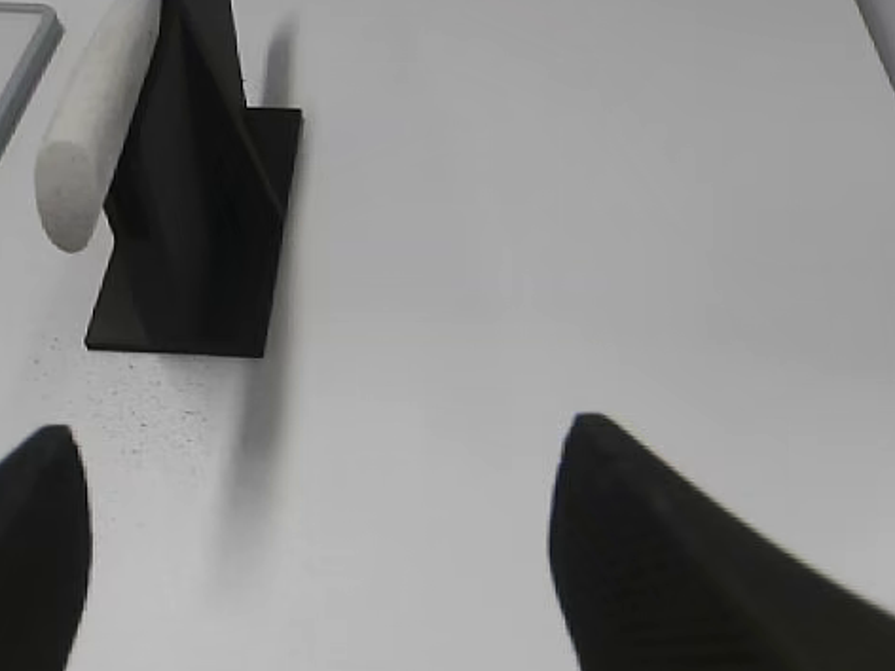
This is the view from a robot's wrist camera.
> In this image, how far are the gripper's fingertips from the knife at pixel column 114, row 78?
Approx. 20.1 centimetres
